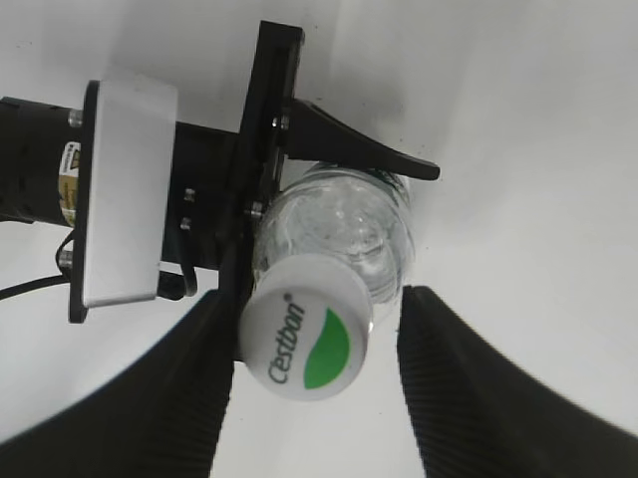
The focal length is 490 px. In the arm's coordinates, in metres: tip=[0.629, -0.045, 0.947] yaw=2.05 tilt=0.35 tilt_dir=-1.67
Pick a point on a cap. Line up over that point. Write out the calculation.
Cap: at (304, 340)
Going straight down, the gripper lands at: (316, 323)
Error right in the image ≈ 0.003 m
Error up in the image ≈ 0.005 m (as if seen from straight overhead; perspective puts the point's pixel below the landing spot)
Image right, in the arm's axes = (cos(yaw), sin(yaw)) = (cos(2.05), sin(2.05)) = (-0.461, 0.887)
Image up, in the arm's axes = (-sin(yaw), cos(yaw)) = (-0.887, -0.461)
Move = error right × image right + error up × image up = 0.003 × (-0.461, 0.887) + 0.005 × (-0.887, -0.461) = (-0.006, 0.000) m
Goal = tip + move = (0.629, -0.045) + (-0.006, 0.000) = (0.623, -0.045) m
Length of the move = √((-0.006)² + 0.000²) = 0.006 m
Lined up already (within 0.02 m)? 0.006 < 0.02, so yes
